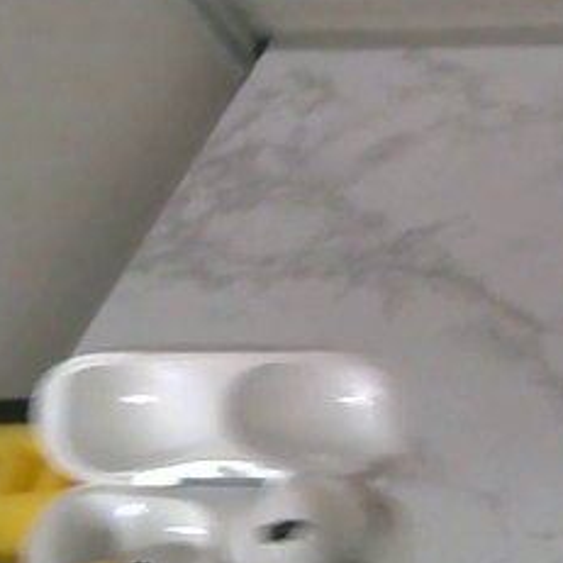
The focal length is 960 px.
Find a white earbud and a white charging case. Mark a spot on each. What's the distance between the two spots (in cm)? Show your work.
White earbud: pixel (300, 532), depth ≈ 14.0 cm
White charging case: pixel (171, 439), depth ≈ 15.2 cm
Gap in the image plane ≈ 2.5 cm
Depth gap = 15.2 - 14.0 = 1.2 cm
Straight-line distance = √(gap in the image plane² + depth gap²) = √(2.5² + 1.2²) = 2.8 cm
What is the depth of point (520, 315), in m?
0.597
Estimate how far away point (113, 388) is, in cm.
15.4
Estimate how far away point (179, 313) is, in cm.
74.7
